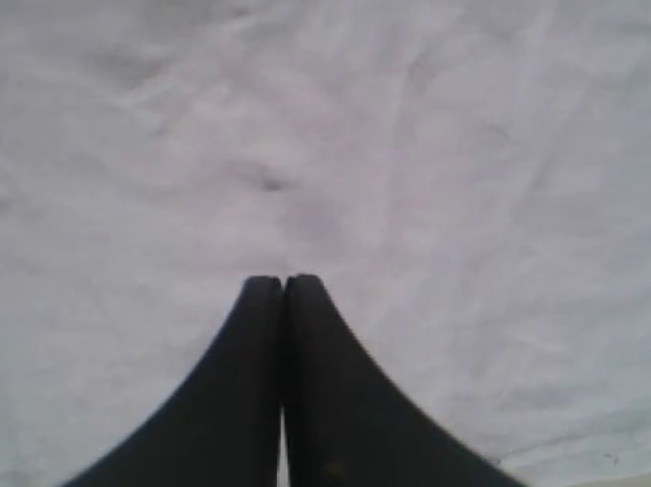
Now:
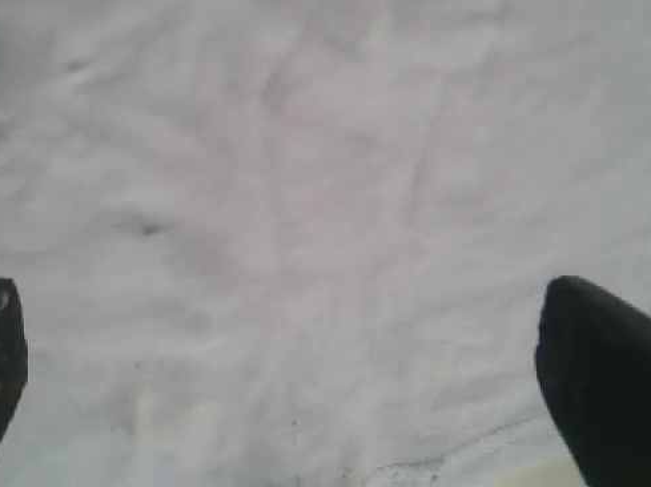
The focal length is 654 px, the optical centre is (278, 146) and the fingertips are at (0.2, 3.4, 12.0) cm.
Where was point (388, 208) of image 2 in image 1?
[502, 203]
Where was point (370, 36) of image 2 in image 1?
[527, 29]
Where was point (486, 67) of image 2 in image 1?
[631, 79]
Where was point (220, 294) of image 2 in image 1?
[323, 261]
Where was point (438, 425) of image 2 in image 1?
[505, 425]
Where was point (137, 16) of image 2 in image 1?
out of view
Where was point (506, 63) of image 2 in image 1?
out of view
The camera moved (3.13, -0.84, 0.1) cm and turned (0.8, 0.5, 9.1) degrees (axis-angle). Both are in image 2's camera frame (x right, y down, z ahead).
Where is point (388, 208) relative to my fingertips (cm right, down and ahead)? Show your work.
Match in image 1: (502, 203)
Lens distortion: small
Without the rotation = (502, 203) rotated by (-0.8, -0.5, -9.1) degrees = (503, 176)
Shift in x = 503 − 388 = 115 px
Pixels from centre = 503 − 278 = 225 px
Depth = (focal length × move right − pixels from centre × move ahead) ÷ shift = (654 × 3.13 − 225 × 0.1) ÷ 115 = (2047.02 − 22.5) ÷ 115 = 2024.52 ÷ 115 = 17.6 cm
Right of the camera = (x − centre x) × depth ÷ focal length = (388 − 278) × 17.6 ÷ 654 = 3.0 cm
Down from the camera = (y − centre y) × depth ÷ focal length = (208 − 146) × 17.6 ÷ 654 = 1.7 cm
From the fingertips = (right, down, depth) − fingertips = (3.0, 1.7, 17.6) − (0.2, 3.4, 12.0) = (2.8, -1.7, 5.6) cm
Would closing now pinch that exact spot? no
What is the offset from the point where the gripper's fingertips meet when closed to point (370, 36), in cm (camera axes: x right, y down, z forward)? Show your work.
Match in image 1: (527, 29)
Lens distortion: small
Without the rotation = (527, 29) rotated by (-0.8, -0.5, -9.1) degrees = (499, 2)
Shift in x = 499 − 370 = 129 px
Pixels from centre = 499 − 278 = 221 px
Depth = (focal length × move right − pixels from centre × move ahead) ÷ shift = (654 × 3.13 − 221 × 0.1) ÷ 129 = (2047.02 − 22.1) ÷ 129 = 2024.92 ÷ 129 = 15.7 cm
Right of the camera = (x − centre x) × depth ÷ focal length = (370 − 278) × 15.7 ÷ 654 = 2.2 cm
Down from the camera = (y − centre y) × depth ÷ focal length = (36 − 146) × 15.7 ÷ 654 = -2.6 cm
From the fingertips = (right, down, depth) − fingertips = (2.2, -2.6, 15.7) − (0.2, 3.4, 12.0) = (2.0, -6.0, 3.7) cm
Would closing now pinch that exact spot? no
